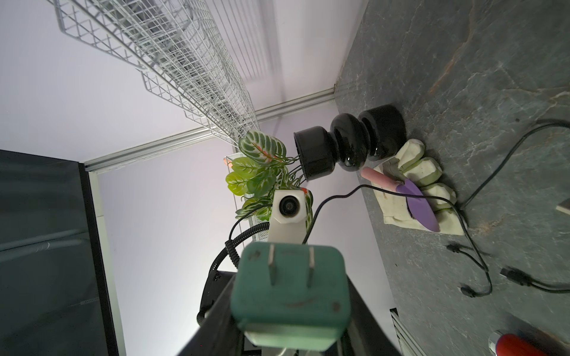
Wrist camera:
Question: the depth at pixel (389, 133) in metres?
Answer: About 0.340 m from the camera.

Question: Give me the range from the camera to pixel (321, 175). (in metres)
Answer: Close to 0.373 m.

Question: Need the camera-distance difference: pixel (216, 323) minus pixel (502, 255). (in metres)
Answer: About -0.157 m.

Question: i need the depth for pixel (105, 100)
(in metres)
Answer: 0.472 m or so.

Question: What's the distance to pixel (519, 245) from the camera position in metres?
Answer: 0.202 m from the camera.

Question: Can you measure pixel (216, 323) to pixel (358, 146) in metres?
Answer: 0.324 m or so.

